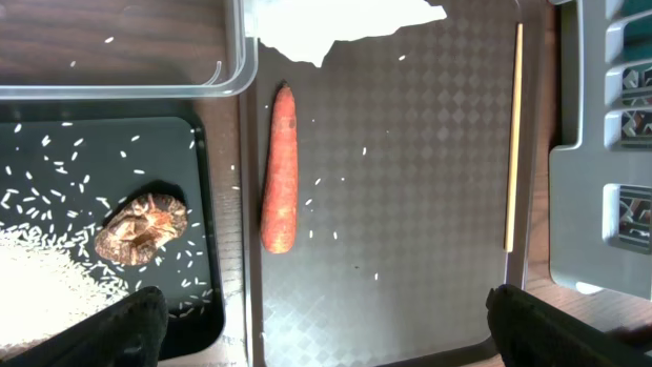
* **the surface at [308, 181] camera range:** 30.3 centimeters.
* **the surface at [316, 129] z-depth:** 29.9 centimeters.
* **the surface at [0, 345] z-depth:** 24.9 centimeters.
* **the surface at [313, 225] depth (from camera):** 30.9 centimeters.
